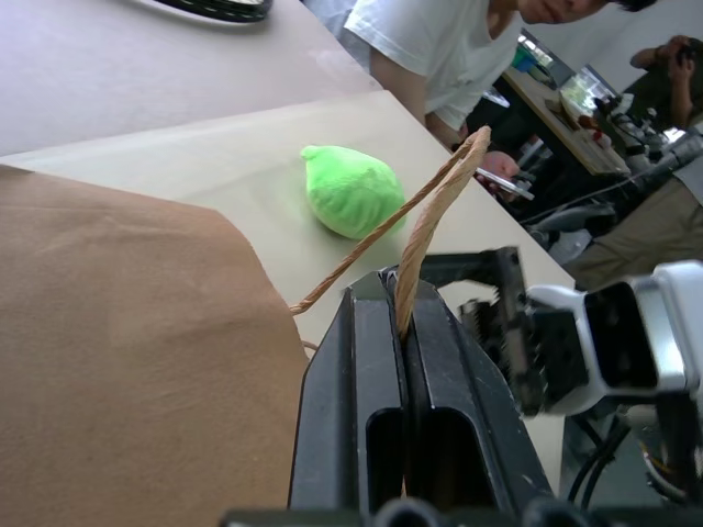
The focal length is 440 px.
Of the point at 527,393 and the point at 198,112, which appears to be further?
the point at 198,112

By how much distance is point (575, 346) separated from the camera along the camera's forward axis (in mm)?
199

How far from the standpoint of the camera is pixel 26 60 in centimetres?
24.5

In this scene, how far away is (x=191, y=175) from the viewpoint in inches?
10.73

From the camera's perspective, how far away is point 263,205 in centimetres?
30.1

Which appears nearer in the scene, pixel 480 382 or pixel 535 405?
pixel 480 382

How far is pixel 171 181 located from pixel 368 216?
0.420ft

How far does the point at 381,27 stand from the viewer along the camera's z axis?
67.3cm

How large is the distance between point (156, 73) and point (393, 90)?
0.48m

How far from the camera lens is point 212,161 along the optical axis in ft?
0.96

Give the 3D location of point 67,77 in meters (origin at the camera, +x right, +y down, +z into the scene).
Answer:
(-0.170, -0.113, 0.257)

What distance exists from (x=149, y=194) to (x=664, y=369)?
26.4cm

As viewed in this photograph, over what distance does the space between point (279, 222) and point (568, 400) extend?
0.670 feet

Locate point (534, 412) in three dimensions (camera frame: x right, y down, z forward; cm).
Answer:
(7.9, 6.4, 18.7)

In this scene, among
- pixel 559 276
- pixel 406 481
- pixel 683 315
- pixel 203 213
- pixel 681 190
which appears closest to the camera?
pixel 406 481

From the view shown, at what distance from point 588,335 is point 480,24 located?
71.4cm

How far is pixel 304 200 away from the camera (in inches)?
13.20

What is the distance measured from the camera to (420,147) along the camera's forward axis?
0.56m

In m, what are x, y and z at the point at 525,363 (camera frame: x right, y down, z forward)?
(0.076, 0.043, 0.188)

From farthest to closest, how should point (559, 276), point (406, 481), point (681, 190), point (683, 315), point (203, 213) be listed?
point (681, 190) → point (559, 276) → point (203, 213) → point (683, 315) → point (406, 481)

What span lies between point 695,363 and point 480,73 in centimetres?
81.5

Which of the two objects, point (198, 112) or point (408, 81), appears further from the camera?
point (408, 81)

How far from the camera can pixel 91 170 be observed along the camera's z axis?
0.742 ft
